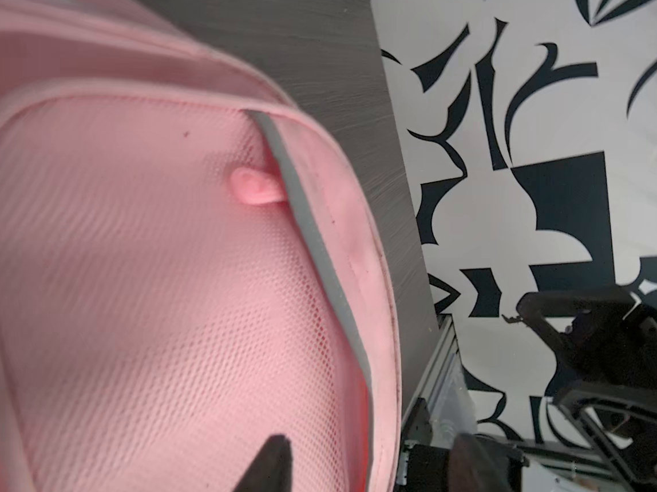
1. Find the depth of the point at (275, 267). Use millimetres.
Roughly 165mm from the viewpoint.
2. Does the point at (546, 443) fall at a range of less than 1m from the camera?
Yes.
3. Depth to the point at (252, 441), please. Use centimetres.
It's 15.2cm away.
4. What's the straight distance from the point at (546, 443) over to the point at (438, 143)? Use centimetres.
My estimate is 60.0cm.
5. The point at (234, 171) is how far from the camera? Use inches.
I'd say 6.3in.
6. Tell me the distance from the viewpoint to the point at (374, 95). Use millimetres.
Approximately 559mm.
